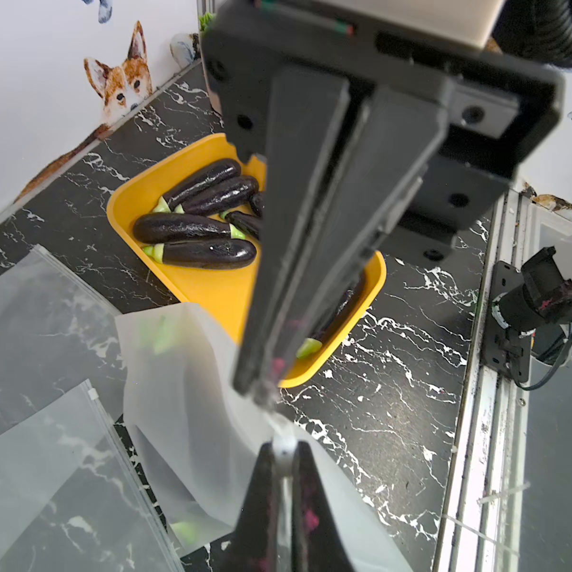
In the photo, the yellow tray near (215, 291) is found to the left of the gripper.
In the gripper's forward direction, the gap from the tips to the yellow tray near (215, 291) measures thirty-four centimetres.
